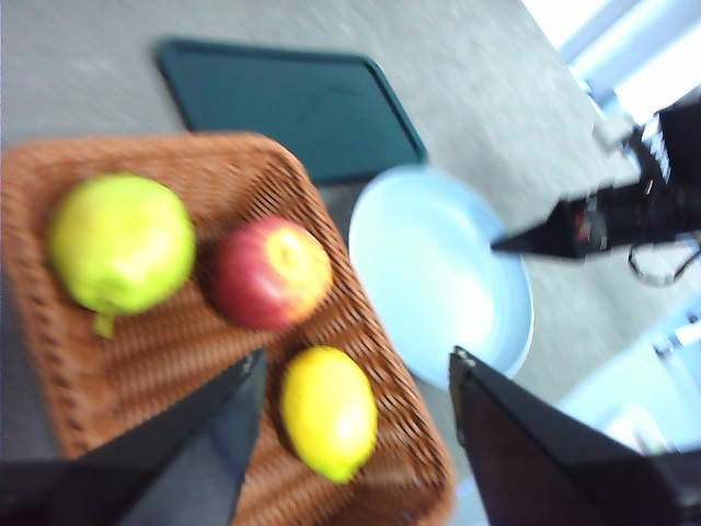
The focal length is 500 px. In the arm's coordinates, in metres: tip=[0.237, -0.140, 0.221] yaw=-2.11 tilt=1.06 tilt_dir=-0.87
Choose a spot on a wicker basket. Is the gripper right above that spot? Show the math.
Wicker basket: pixel (103, 386)
Spot straight below the gripper: (172, 498)
Gap right in the picture ≈ -0.053 m
Gap up in the picture ≈ 0.048 m
Picture right, in the arm's axes = (cos(yaw), sin(yaw)) = (cos(-2.11), sin(-2.11)) = (-0.513, -0.858)
Picture up, in the arm's axes = (-sin(yaw), cos(yaw)) = (0.858, -0.513)
Move = gap right × picture right + gap up × picture up = -0.053 × (-0.513, -0.858) + 0.048 × (0.858, -0.513) = (0.068, 0.021) m
Goal = tip + move = (0.237, -0.140) + (0.068, 0.021) = (0.305, -0.119) m
Length of the move = √(0.068² + 0.021²) = 0.071 m
Lined up (within 0.02 m)? 0.071 ≥ 0.02, so no
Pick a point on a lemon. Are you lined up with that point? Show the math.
Lemon: pixel (330, 408)
Spot straight below the gripper: (172, 498)
Gap right in the picture ≈ 0.070 m
Gap up in the picture ≈ 0.047 m
Picture right, in the arm's axes = (cos(yaw), sin(yaw)) = (cos(-2.11), sin(-2.11)) = (-0.513, -0.858)
Picture up, in the arm's axes = (-sin(yaw), cos(yaw)) = (0.858, -0.513)
Move = gap right × picture right + gap up × picture up = 0.070 × (-0.513, -0.858) + 0.047 × (0.858, -0.513) = (0.004, -0.084) m
Goal = tip + move = (0.237, -0.140) + (0.004, -0.084) = (0.241, -0.224) m
Length of the move = √(0.004² + (-0.084)²) = 0.084 m
Lined up (within 0.02 m)? 0.084 ≥ 0.02, so no
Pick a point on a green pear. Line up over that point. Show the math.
Green pear: pixel (123, 246)
Spot straight below the gripper: (172, 498)
Gap right in the picture ≈ -0.065 m
Gap up in the picture ≈ 0.100 m
Picture right, in the arm's axes = (cos(yaw), sin(yaw)) = (cos(-2.11), sin(-2.11)) = (-0.513, -0.858)
Picture up, in the arm's axes = (-sin(yaw), cos(yaw)) = (0.858, -0.513)
Move = gap right × picture right + gap up × picture up = -0.065 × (-0.513, -0.858) + 0.100 × (0.858, -0.513) = (0.119, 0.004) m
Goal = tip + move = (0.237, -0.140) + (0.119, 0.004) = (0.356, -0.136) m
Length of the move = √(0.119² + 0.004²) = 0.119 m
Already lined up (within 0.02 m)? 0.119 ≥ 0.02, so no
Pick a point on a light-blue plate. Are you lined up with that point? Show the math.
Light-blue plate: pixel (441, 290)
Spot straight below the gripper: (172, 498)
Gap right in the picture ≈ 0.215 m
Gap up in the picture ≈ 0.205 m
Picture right, in the arm's axes = (cos(yaw), sin(yaw)) = (cos(-2.11), sin(-2.11)) = (-0.513, -0.858)
Picture up, in the arm's axes = (-sin(yaw), cos(yaw)) = (0.858, -0.513)
Move = gap right × picture right + gap up × picture up = 0.215 × (-0.513, -0.858) + 0.205 × (0.858, -0.513) = (0.066, -0.290) m
Goal = tip + move = (0.237, -0.140) + (0.066, -0.290) = (0.303, -0.430) m
Length of the move = √(0.066² + (-0.290)²) = 0.297 m
Lined up (within 0.02 m)? 0.297 ≥ 0.02, so no
